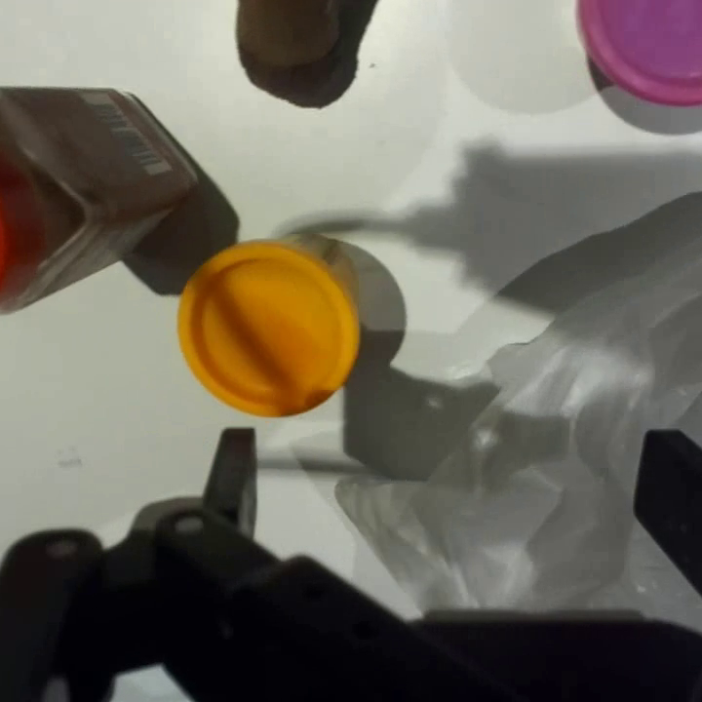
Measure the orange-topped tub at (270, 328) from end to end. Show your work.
True size ≈ 5.1 cm
Endpoints: (177, 330), (359, 323)
Apparent size = √((359 − 177)² + (330 − 323)²) = 182 px
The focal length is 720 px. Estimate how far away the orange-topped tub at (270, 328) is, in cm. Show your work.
Depth = focal length × true size ÷ apparent size = 720 × 5.1 ÷ 182 = 20.2 cm
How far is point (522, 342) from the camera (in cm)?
24.0
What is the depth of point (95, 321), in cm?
26.9
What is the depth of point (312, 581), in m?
0.094
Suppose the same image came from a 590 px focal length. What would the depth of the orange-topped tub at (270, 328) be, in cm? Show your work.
Depth = focal length × true size ÷ apparent size = 590 × 5.1 ÷ 182 = 16.5 cm
